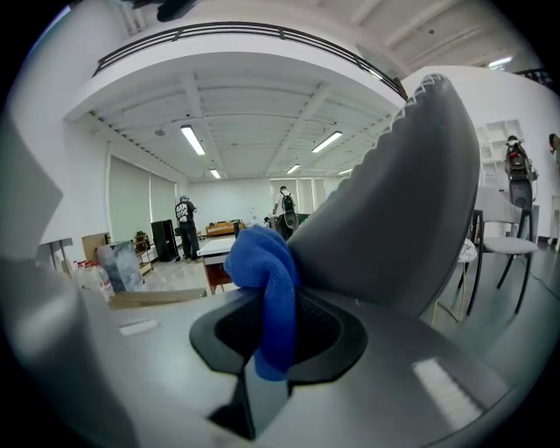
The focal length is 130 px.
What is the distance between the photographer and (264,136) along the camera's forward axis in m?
2.974

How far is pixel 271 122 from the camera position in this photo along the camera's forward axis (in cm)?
239.3

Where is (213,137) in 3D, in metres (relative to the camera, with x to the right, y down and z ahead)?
(-1.606, -1.947, 2.541)

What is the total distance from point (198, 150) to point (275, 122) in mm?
1825

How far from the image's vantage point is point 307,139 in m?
3.301

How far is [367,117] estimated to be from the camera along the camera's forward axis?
2177 millimetres

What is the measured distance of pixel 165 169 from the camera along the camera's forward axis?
133.97 inches

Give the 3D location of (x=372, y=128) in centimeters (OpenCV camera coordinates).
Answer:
(223.1, -234.6, 250.9)

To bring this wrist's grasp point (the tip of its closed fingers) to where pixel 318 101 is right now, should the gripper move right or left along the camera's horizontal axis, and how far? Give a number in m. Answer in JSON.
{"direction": "right", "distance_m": 0.579}

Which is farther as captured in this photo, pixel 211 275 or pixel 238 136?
pixel 238 136

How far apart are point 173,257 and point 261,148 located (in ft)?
12.893

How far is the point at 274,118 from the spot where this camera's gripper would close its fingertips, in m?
2.996

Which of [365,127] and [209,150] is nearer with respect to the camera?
[365,127]

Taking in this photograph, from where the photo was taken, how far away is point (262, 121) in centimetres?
232.9

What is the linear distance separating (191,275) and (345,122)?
180.16 inches

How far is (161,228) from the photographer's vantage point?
8.630ft

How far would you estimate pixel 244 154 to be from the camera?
3813 mm

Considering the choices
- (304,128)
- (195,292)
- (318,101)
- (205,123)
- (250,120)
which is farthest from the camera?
(304,128)

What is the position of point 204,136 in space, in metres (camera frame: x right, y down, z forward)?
(-1.776, -1.951, 2.426)

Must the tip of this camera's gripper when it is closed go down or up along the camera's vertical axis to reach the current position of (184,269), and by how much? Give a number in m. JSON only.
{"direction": "down", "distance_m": 0.930}

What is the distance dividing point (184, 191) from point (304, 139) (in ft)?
15.726

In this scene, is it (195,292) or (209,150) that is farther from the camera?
(209,150)

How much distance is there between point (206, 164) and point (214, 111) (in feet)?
8.909

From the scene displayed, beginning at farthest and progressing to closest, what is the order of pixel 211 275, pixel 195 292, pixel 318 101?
pixel 318 101, pixel 195 292, pixel 211 275

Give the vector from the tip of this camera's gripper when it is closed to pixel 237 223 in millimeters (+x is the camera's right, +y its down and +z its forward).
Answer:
(-319, -43, 819)

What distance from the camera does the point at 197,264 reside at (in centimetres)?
255.3

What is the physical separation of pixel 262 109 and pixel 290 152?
7.378 feet
